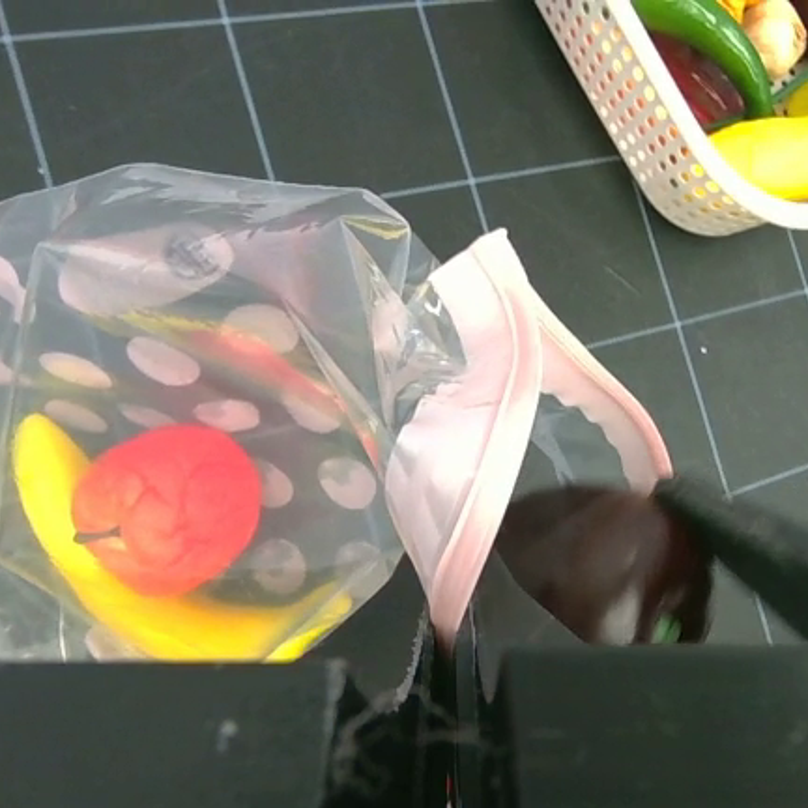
Edge to edge, how wide is the red fruit seen at 165,505? [centimetres] Use a full sentence. From the image, the width of the red fruit seen at 165,505 is estimated at 7.3 cm.
What's the depth to the red fruit seen at 165,505? [centimetres] Use a full sentence. The distance from the camera to the red fruit seen at 165,505 is 30.1 cm.
